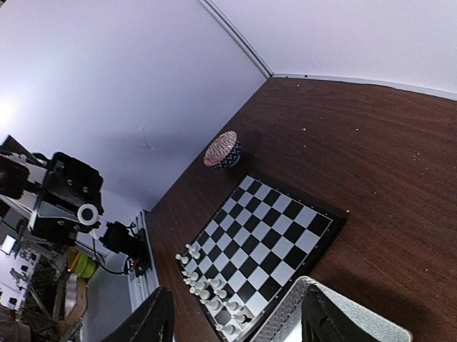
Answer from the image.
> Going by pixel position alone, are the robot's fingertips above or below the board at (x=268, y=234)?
below
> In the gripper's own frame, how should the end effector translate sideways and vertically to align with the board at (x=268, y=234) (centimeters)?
right 6.2cm, down 18.4cm
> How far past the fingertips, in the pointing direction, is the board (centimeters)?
26.9cm
